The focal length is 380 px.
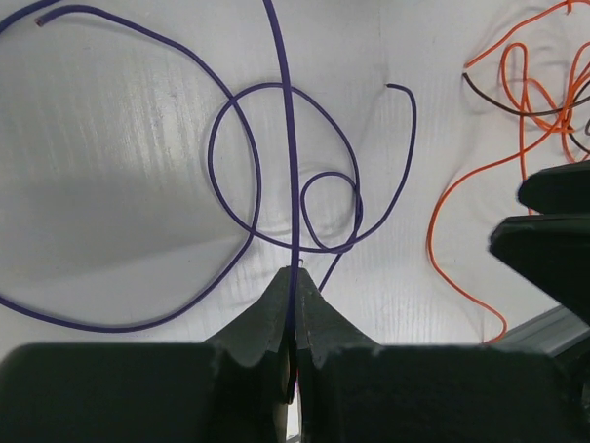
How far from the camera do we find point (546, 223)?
98 mm

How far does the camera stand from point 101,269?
0.138m

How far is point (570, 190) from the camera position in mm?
111

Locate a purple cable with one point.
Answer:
[288, 148]

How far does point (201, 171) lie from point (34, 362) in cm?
12.0

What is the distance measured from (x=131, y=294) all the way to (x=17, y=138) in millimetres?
65

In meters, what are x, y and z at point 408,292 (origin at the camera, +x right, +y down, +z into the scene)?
(0.063, 0.040, 0.217)

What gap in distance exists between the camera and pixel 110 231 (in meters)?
0.136

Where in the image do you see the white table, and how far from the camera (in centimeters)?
[98, 187], 13.1 centimeters

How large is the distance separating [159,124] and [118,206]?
0.108 ft

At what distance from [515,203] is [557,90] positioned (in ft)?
0.240

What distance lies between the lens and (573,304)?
9.4 centimetres

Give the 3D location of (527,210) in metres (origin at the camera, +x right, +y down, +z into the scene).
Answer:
(0.152, -0.007, 0.252)

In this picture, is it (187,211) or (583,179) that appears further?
(187,211)

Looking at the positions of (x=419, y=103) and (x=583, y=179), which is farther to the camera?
(x=419, y=103)

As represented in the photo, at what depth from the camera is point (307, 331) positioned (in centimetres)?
8.6

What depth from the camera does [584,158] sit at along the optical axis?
266 mm

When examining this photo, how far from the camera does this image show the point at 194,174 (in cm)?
14.6

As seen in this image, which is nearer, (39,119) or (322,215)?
(39,119)
